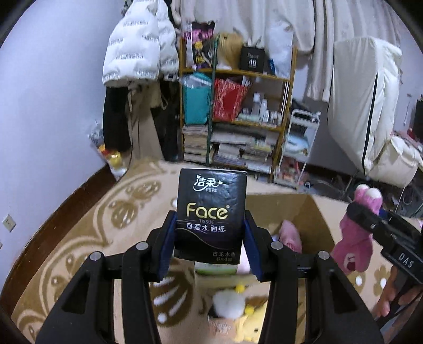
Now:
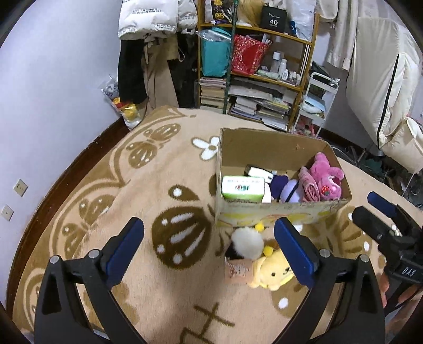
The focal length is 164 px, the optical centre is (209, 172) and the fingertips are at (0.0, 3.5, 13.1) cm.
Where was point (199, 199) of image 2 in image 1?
[180, 263]
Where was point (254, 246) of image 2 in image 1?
[235, 307]
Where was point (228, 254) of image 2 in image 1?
[211, 313]
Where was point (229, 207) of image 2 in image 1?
[204, 279]
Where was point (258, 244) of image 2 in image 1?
[238, 305]
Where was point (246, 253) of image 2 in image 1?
[227, 314]
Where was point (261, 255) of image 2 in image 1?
[242, 314]
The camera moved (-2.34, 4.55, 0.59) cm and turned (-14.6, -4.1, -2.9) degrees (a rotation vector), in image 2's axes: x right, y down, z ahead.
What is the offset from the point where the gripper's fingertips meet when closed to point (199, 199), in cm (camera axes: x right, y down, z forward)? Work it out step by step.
Match in image 1: (180, 263)
Lens distortion: too large to triangulate
Estimated depth ≈ 31.3 cm
Right of the camera = (x − centre x) × depth ÷ focal length = (199 − 209) × 31.3 ÷ 164 = -1.9 cm
Down from the camera = (y − centre y) × depth ÷ focal length = (199 − 172) × 31.3 ÷ 164 = 5.2 cm
From the fingertips = (right, down, depth) − fingertips = (-1.9, 5.2, 31.3) − (0.0, 3.5, 13.1) = (-1.9, 1.7, 18.2) cm
Is that point where the fingertips would close? no
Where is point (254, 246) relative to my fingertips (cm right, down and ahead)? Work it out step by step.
Match in image 1: (235, 307)
Lens distortion: large, but it mostly cancels out here
Corrected for the turn = (235, 307) rotated by (14.6, 4.1, 2.9) degrees = (237, 250)
Disparity in x = 237 − 254 = -17 px
Pixels from centre = 237 − 209 = 28 px
Depth = (focal length × move right − pixels from centre × move ahead) ÷ disparity = (164 × (-2.34) − 28 × 0.59) ÷ (-17) = (-383.76 − 16.52) ÷ (-17) = -400.28 ÷ (-17) = 23.5 cm
Right of the camera ≈ 7.3 cm
Down from the camera ≈ 11.7 cm
From the fingertips = (right, down, depth) − fingertips = (7.3, 11.7, 23.5) − (0.0, 3.5, 13.1) = (7.3, 8.2, 10.4) cm
Is that point where the fingertips would close? no
